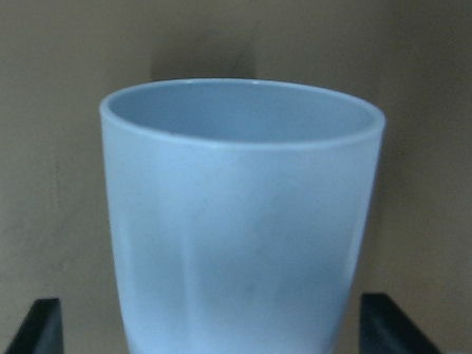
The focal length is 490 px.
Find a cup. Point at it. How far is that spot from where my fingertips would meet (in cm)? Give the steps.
Where the fingertips would meet: pixel (207, 307), depth ~ 16.0 cm
Cup: pixel (243, 224), depth ~ 12.7 cm
Ahead = object depth - fingertip depth = 12.7 - 16.0 = -3.3 cm
Right of the fingertips ~ 0.7 cm
Down from the fingertips ~ -3.3 cm
Total distance = sqrt(ahead**2 + right**2 + down**2) = sqrt((-3.3)**2 + 0.7**2 + (-3.3)**2) = 4.7 cm
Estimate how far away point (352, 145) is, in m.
0.138
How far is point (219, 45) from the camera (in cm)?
18.0
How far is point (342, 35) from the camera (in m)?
0.185
